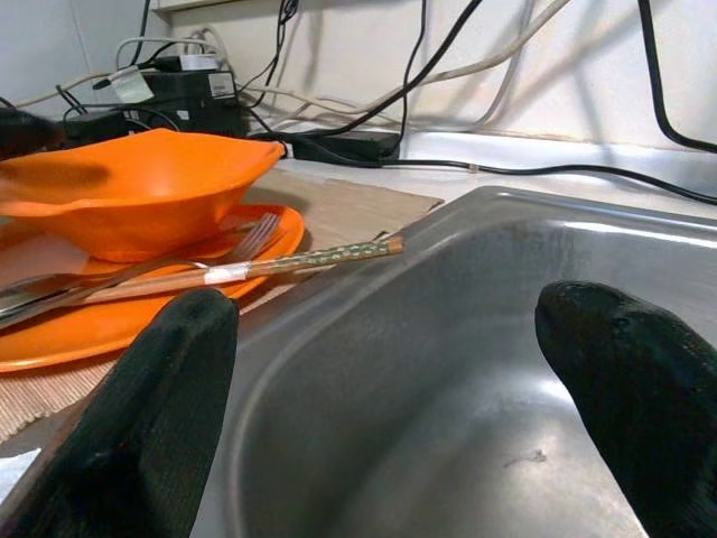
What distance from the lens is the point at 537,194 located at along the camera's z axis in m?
0.401

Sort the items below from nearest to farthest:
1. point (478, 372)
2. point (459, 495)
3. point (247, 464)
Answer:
1. point (247, 464)
2. point (459, 495)
3. point (478, 372)

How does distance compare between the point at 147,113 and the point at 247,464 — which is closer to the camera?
the point at 247,464

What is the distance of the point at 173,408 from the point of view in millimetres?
67

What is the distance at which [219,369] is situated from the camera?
8.6cm

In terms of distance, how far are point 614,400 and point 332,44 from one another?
595mm

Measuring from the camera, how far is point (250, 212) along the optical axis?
0.342 metres

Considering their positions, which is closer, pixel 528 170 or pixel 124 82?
pixel 528 170

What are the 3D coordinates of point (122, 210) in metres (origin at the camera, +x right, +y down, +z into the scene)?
(-0.120, -0.027, 0.234)

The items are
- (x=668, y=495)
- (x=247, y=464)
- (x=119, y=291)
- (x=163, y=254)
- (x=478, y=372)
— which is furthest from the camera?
(x=478, y=372)

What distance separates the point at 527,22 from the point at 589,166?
15.0cm

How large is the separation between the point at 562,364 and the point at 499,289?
0.289 m

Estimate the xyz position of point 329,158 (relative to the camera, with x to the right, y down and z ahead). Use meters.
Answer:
(-0.028, -0.127, 0.555)

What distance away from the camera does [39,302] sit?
23.2cm

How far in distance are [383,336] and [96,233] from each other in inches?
7.09

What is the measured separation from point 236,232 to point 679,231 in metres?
0.317

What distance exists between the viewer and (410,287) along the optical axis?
30.7 cm

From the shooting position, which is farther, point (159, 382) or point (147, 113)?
point (147, 113)

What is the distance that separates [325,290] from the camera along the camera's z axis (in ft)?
0.846

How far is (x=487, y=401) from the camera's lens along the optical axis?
38.7 centimetres

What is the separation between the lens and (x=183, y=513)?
0.069m

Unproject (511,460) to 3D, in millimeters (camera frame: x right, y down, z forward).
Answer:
(127, 158, 354)

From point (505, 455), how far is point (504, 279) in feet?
0.465
